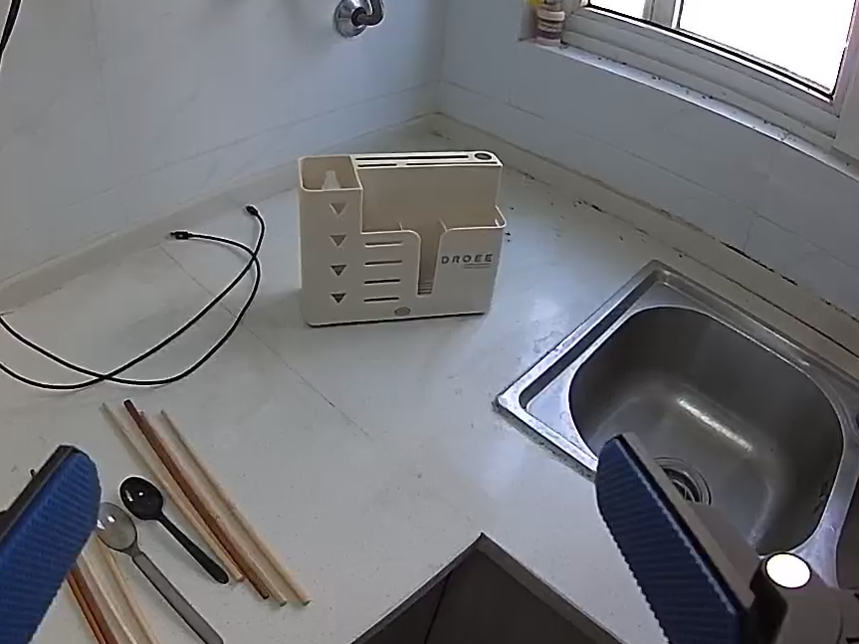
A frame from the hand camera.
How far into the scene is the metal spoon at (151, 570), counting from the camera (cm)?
It's 43 centimetres away.
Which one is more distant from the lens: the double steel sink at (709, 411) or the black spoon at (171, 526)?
That would be the double steel sink.
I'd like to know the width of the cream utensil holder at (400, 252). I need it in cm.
My estimate is 21 centimetres.
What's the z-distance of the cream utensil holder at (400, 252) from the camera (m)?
Roughly 0.62 metres from the viewpoint.
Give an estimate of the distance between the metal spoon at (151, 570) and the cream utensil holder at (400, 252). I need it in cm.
About 38 centimetres, straight-line.
